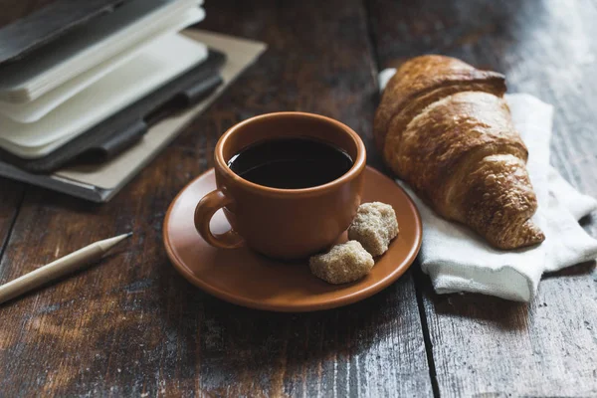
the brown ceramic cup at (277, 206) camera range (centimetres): 53
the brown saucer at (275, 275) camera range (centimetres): 55
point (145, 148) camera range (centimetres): 70
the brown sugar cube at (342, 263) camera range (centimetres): 54
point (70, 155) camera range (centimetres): 66
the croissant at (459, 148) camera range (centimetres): 60
